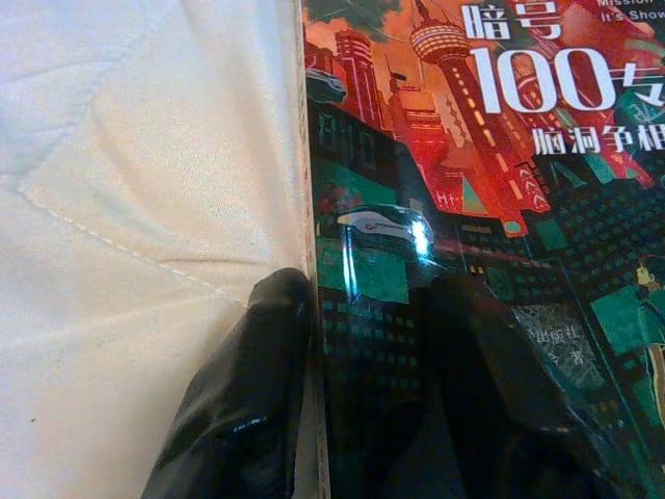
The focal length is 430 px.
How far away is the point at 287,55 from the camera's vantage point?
4.98 inches

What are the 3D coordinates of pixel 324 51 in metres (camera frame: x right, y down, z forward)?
(-0.003, -0.058, 0.123)

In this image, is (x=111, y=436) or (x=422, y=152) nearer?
(x=111, y=436)

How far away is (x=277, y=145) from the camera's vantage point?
117 millimetres

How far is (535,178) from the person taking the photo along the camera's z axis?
0.115 meters

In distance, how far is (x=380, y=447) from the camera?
3.36 inches

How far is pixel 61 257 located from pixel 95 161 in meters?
0.028

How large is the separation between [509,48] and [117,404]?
0.142m

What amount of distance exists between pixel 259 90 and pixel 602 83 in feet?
0.332

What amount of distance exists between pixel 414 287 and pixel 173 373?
0.192ft

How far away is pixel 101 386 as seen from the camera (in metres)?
0.092

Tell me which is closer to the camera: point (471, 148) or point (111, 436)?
point (111, 436)

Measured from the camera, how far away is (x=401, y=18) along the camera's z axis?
0.128m

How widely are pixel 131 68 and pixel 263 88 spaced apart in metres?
0.040

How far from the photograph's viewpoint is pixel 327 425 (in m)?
0.086

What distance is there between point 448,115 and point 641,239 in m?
0.061

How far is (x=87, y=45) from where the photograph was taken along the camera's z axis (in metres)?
0.125

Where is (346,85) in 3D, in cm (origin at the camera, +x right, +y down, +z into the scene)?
(0.3, -4.7, 12.1)

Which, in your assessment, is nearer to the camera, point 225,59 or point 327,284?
point 327,284

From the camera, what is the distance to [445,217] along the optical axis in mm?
110

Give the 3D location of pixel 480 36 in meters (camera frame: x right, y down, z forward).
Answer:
(0.044, -0.065, 0.128)
